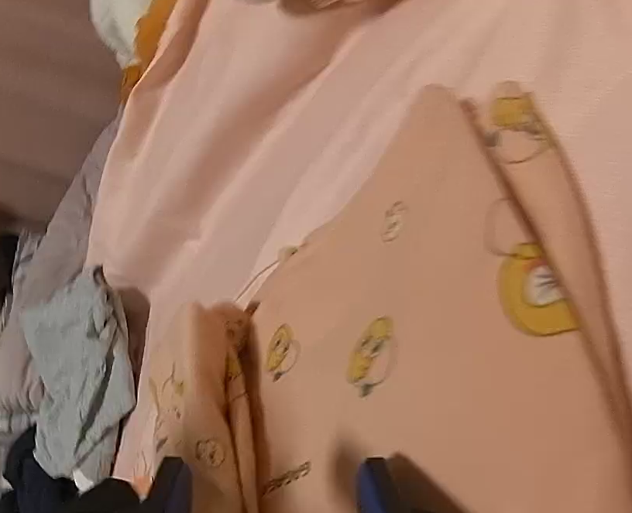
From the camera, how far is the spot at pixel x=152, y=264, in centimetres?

48.2

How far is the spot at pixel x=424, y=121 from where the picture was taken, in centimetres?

17.6

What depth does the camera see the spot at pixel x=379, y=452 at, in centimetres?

13.2

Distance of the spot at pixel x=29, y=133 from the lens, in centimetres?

118.3

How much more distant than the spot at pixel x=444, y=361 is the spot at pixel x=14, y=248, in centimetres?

109.0

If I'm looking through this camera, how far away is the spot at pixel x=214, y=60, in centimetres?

34.6

